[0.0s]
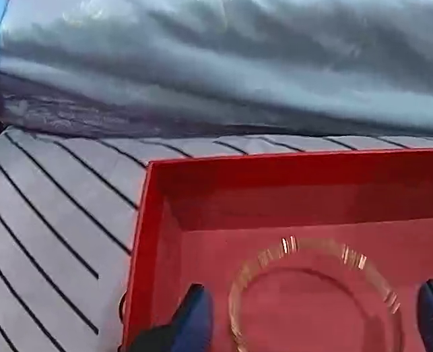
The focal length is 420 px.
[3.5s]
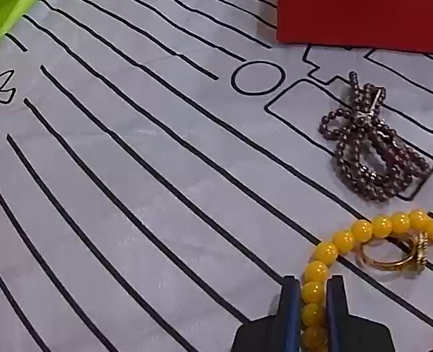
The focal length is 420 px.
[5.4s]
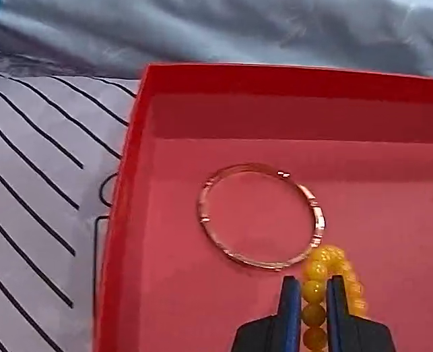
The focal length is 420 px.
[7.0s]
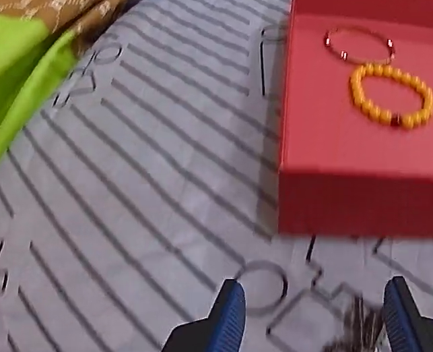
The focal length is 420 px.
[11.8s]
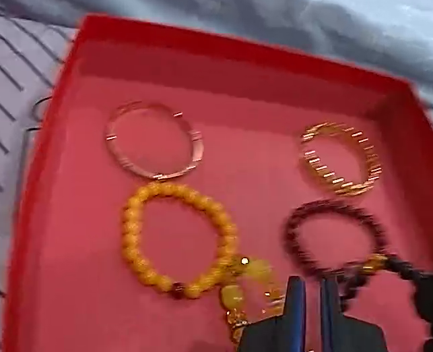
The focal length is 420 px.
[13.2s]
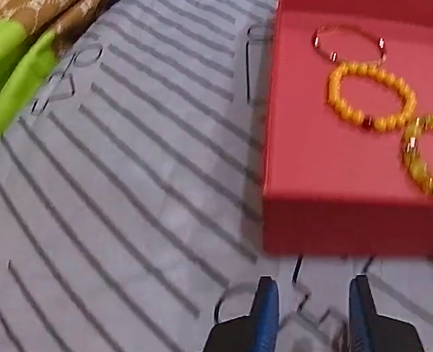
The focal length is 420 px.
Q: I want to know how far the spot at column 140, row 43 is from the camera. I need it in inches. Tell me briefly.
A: 12.4 inches.
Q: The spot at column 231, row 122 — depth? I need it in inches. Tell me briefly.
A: About 9.8 inches from the camera.
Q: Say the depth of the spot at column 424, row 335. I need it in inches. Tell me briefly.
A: Maybe 6.1 inches.
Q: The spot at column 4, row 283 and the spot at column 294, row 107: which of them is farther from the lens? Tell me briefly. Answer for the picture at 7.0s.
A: The spot at column 294, row 107, it's more distant.
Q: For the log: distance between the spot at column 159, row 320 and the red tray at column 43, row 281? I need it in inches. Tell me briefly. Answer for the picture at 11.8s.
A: That's roughly 2.3 inches.
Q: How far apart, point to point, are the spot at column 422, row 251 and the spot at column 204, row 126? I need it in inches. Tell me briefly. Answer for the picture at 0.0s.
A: It comes to 7.8 inches.
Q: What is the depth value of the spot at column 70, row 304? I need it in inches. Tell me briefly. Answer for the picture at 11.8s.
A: 7.0 inches.
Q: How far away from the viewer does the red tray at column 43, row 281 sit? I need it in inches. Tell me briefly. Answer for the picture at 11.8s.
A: Looks like 7.1 inches.
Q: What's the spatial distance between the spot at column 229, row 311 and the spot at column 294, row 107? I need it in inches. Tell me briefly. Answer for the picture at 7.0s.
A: My estimate is 7.1 inches.
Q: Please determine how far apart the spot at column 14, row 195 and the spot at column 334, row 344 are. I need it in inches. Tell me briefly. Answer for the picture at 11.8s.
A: About 7.2 inches, straight-line.
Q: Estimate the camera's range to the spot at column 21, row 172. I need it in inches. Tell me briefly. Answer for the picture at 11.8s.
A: About 8.4 inches from the camera.
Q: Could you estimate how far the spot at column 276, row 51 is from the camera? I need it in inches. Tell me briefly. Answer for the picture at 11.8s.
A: Roughly 10.3 inches from the viewpoint.
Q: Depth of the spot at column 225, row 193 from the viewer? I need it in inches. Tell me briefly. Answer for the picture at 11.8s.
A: Its depth is about 9.3 inches.
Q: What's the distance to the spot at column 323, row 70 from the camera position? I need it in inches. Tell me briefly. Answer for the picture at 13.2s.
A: It's roughly 10.9 inches from the lens.
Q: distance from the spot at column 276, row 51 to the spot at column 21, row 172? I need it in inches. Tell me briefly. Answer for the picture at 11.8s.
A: Looks like 6.8 inches.
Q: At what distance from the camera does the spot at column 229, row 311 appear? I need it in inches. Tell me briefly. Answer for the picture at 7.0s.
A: 4.1 inches or so.
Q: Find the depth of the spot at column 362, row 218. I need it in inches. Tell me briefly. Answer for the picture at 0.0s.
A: Roughly 6.6 inches from the viewpoint.
